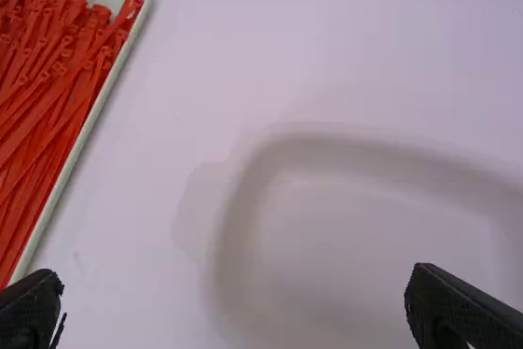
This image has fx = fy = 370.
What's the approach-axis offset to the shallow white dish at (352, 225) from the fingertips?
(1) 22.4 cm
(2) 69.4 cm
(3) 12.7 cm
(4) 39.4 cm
3
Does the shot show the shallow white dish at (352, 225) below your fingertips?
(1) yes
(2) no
2
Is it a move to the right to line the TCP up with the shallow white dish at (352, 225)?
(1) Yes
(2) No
1
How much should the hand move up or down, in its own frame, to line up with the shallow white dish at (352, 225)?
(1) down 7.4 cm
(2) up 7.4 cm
1
